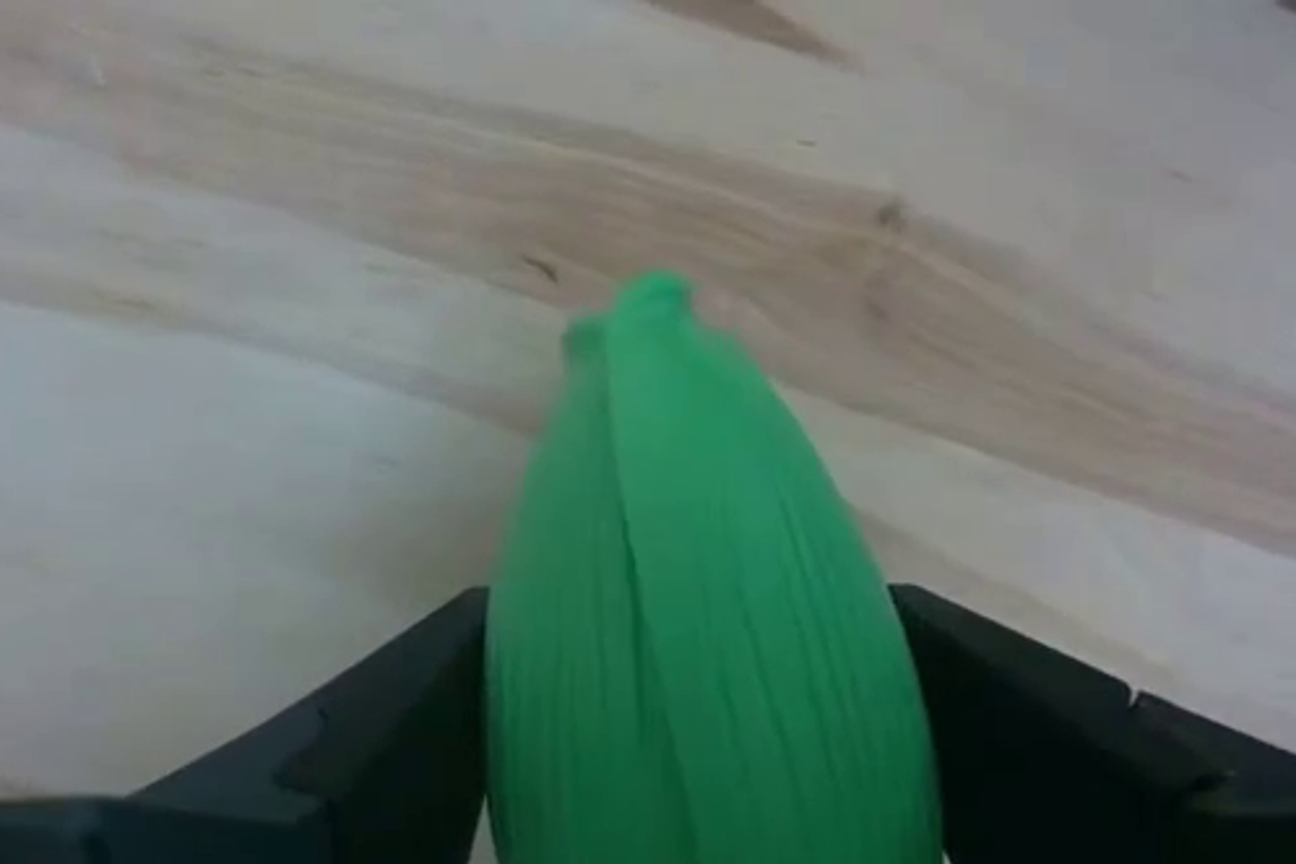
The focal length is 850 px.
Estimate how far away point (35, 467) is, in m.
0.104
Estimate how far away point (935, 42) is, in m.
0.128
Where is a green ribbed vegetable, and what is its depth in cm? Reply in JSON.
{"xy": [703, 703], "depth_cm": 7.4}
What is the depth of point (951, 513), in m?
0.125
